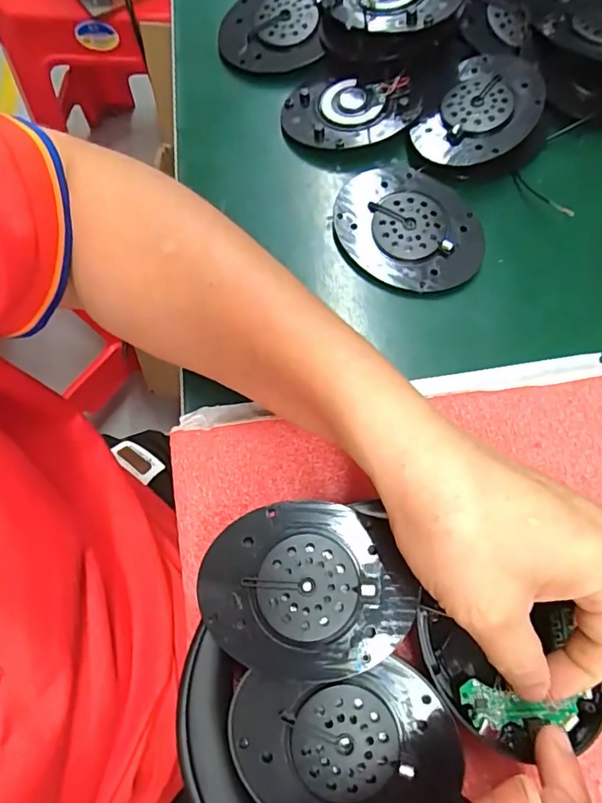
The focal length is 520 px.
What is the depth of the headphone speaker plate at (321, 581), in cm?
21.2
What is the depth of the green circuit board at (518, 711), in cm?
21.3
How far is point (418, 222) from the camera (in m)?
0.287
